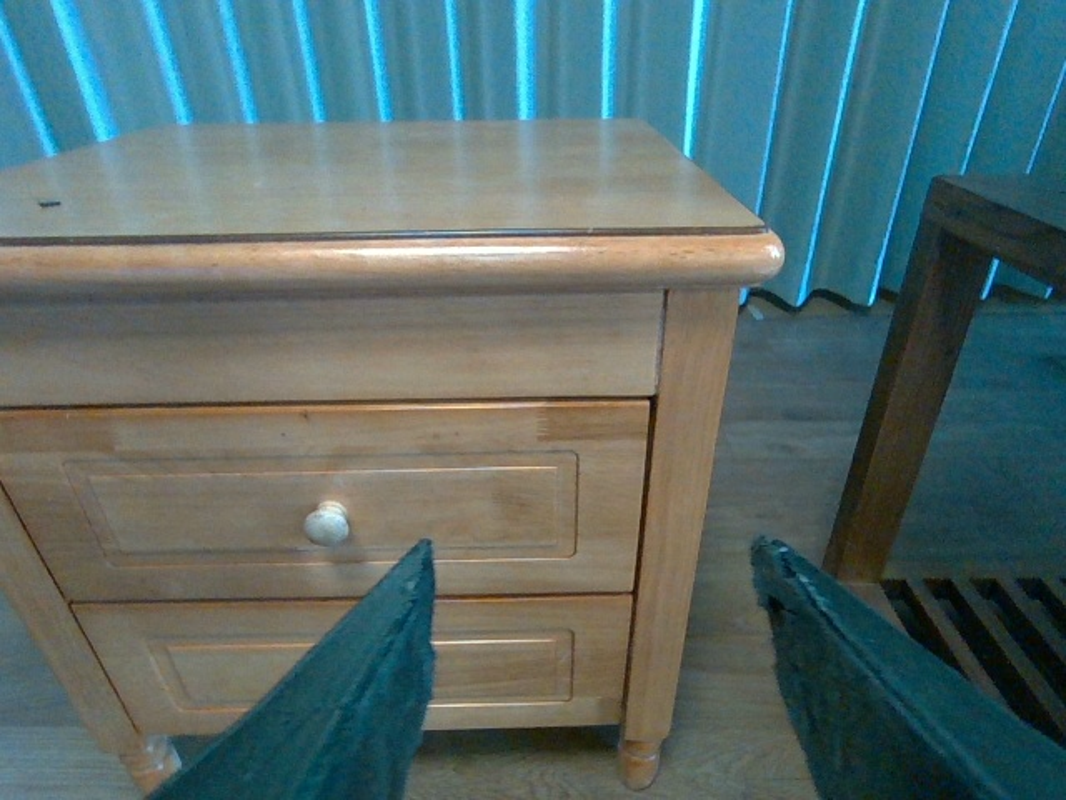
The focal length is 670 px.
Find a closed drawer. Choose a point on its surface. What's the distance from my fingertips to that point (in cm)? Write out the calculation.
Where the fingertips would meet: pixel (586, 557), depth: about 10.0 cm
Closed drawer: pixel (325, 502), depth: about 39.1 cm
Forward = object depth - fingertip depth = 39.1 - 10.0 = 29.1 cm
Right of the fingertips: about -13.1 cm
Down from the fingertips: about 3.3 cm
Distance = sqrt(forward^2 + right^2 + down^2) = sqrt(29.1^2 + (-13.1)^2 + 3.3^2) = 32.1 cm
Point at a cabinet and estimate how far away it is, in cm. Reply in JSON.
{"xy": [700, 434], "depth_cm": 37.1}
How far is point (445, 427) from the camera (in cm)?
36.5
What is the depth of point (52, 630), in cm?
44.3
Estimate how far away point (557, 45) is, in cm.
110.2
